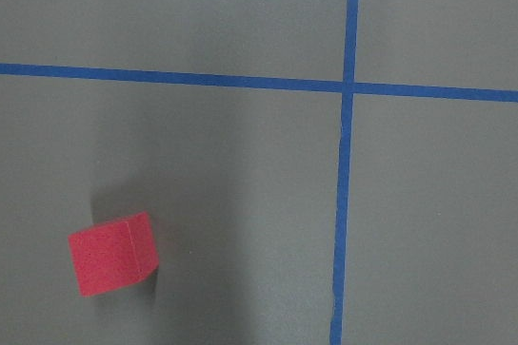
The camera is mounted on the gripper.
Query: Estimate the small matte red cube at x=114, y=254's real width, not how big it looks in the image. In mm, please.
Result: I'd say 68 mm.
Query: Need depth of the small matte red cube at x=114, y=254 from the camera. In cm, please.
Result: Looks like 34.4 cm.
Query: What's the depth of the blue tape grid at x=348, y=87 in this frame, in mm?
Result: Around 399 mm.
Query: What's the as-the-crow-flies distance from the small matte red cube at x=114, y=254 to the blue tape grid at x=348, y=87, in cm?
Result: I get 24.2 cm.
